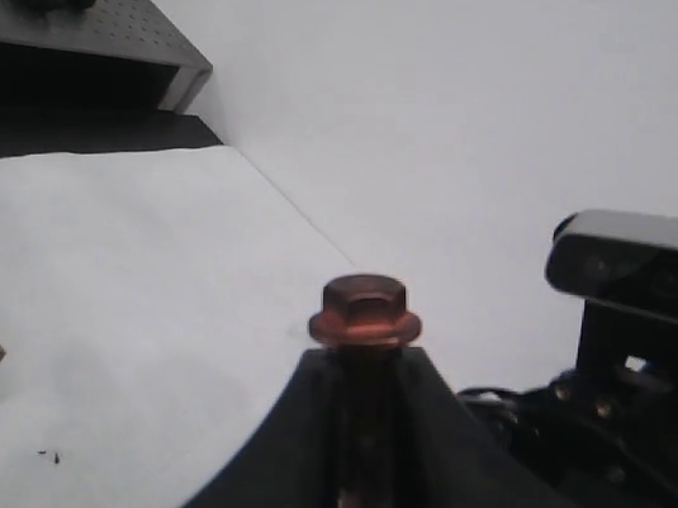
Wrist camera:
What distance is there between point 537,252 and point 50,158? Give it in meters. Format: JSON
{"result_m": 0.50}

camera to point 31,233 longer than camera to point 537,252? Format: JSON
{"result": false}

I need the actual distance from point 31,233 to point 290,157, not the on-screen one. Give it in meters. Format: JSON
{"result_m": 0.36}

